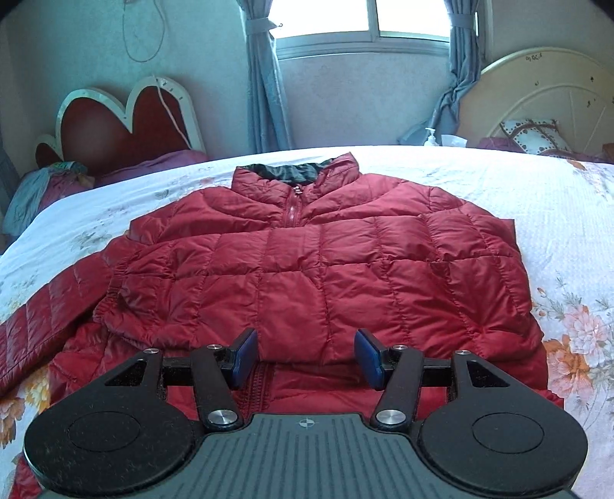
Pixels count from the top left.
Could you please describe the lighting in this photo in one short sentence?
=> Bright daylight comes through the window at the back, which looks overexposed.
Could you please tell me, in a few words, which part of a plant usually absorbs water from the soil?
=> The roots
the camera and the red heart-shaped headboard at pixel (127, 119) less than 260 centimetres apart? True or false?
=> True.
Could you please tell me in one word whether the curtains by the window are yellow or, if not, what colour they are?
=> Blue
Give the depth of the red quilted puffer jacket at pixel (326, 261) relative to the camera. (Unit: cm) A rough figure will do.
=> 26 centimetres.
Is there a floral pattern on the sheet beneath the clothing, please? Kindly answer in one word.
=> Yes
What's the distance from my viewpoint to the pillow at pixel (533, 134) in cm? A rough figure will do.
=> 94 centimetres.
